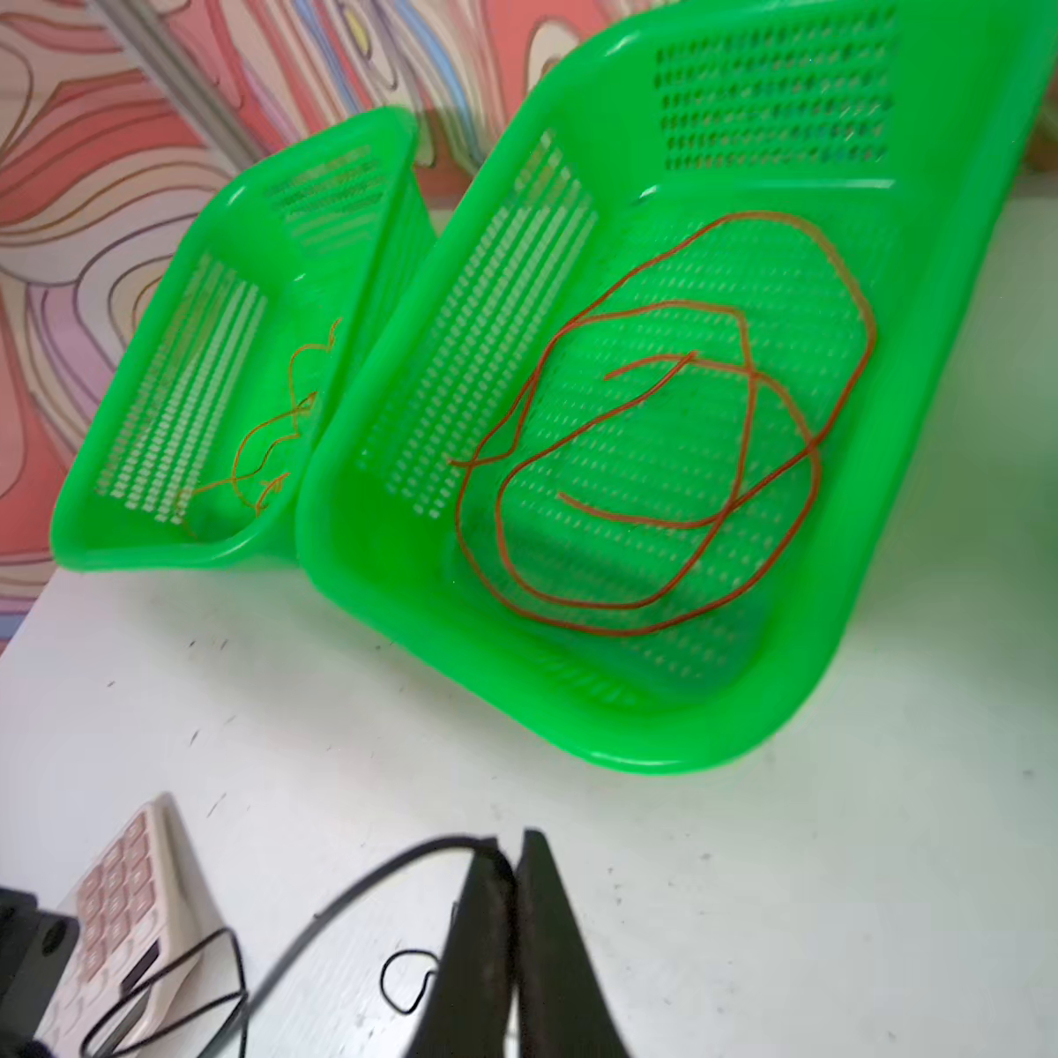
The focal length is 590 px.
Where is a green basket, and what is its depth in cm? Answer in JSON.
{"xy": [303, 248], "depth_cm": 59.6}
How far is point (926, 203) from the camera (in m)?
0.328
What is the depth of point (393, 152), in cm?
48.4
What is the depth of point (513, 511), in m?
0.377
